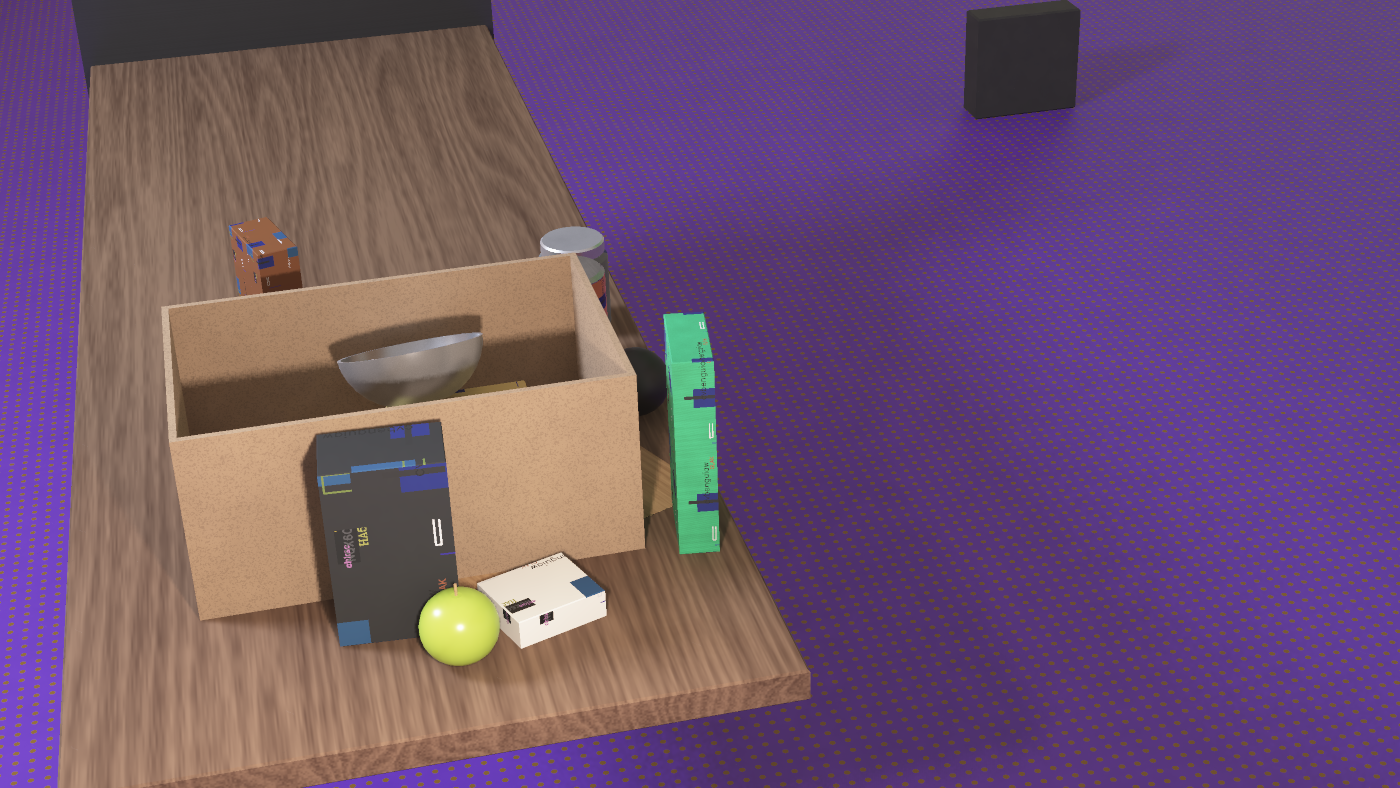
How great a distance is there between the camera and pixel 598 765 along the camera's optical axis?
8.798 feet

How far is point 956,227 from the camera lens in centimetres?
416.6

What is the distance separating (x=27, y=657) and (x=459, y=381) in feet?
4.558

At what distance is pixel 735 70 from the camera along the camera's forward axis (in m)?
5.040

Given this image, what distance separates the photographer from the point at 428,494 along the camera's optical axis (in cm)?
162.8

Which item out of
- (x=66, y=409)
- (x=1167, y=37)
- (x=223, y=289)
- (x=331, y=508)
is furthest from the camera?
(x=1167, y=37)

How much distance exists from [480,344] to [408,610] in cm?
27.8

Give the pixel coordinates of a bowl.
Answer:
(414,369)

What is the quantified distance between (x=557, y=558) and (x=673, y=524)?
0.135 meters

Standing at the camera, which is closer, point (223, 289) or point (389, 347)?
point (389, 347)

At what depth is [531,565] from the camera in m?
1.732

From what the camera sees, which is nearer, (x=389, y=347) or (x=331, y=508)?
(x=331, y=508)

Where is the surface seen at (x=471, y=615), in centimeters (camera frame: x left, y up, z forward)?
(17.9, -17.4, 162.3)

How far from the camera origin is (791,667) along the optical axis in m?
1.637

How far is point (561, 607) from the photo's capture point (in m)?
1.677

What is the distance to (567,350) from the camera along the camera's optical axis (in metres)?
1.978

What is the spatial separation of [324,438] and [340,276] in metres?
0.691

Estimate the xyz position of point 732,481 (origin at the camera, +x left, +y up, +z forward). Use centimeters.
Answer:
(-5.2, -14.0, 330.8)
